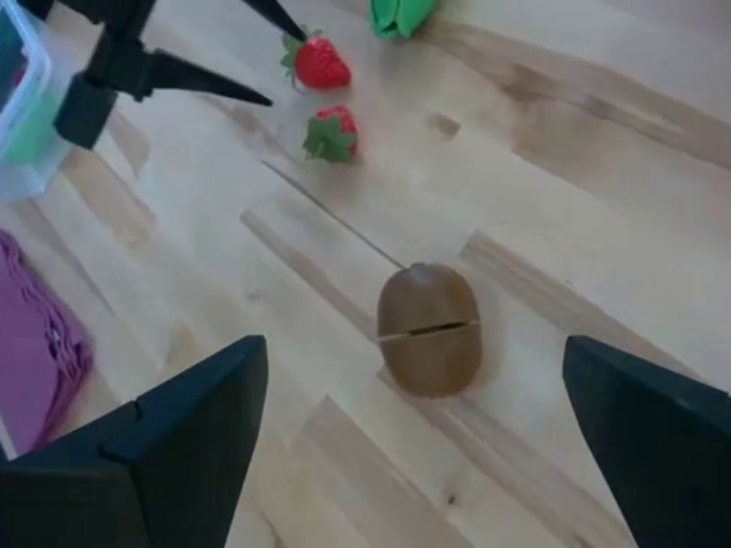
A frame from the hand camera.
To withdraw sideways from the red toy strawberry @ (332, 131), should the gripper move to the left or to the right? right
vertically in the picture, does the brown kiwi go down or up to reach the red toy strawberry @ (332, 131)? up
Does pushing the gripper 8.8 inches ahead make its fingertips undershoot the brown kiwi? no
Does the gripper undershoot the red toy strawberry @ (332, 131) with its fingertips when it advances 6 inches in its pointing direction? yes
